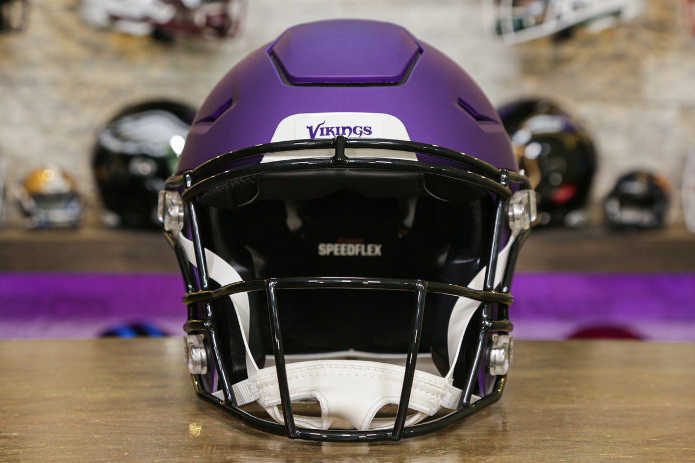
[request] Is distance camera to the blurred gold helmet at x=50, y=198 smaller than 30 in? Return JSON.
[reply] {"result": false}
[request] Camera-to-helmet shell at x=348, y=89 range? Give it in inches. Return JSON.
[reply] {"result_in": 27}
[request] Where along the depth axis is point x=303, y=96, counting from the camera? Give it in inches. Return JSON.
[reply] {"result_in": 27}
